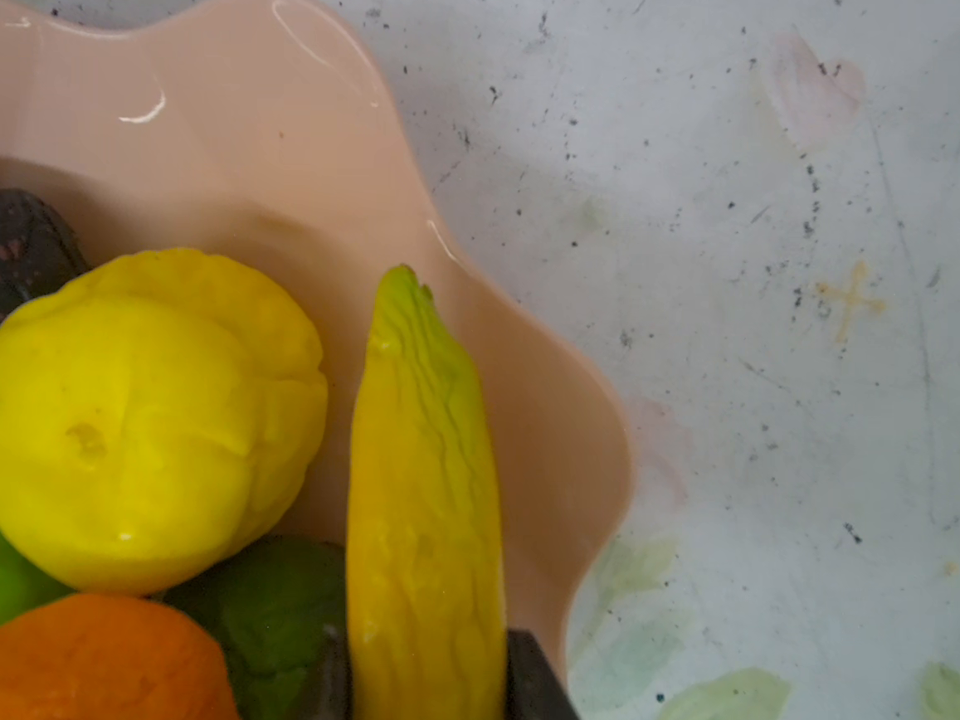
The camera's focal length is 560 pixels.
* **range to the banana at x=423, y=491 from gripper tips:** 1.2 inches
